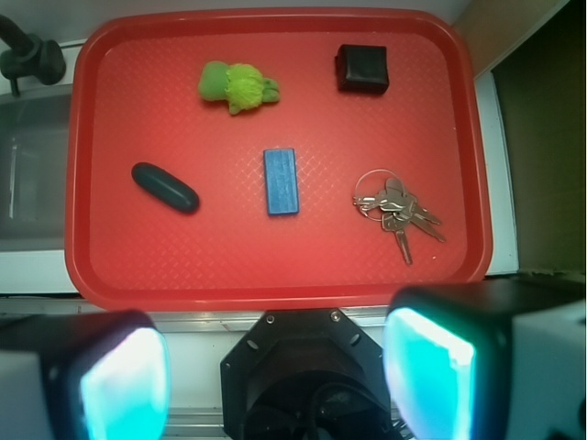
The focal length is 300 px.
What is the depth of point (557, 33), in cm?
22.4
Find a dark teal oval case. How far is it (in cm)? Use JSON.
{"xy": [166, 188], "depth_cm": 27.9}
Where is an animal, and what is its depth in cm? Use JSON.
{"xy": [237, 84], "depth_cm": 27.9}
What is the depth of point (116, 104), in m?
0.304
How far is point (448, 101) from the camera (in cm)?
30.5
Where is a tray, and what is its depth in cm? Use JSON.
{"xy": [102, 266], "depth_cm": 28.9}
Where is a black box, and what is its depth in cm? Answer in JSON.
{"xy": [362, 69], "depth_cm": 28.7}
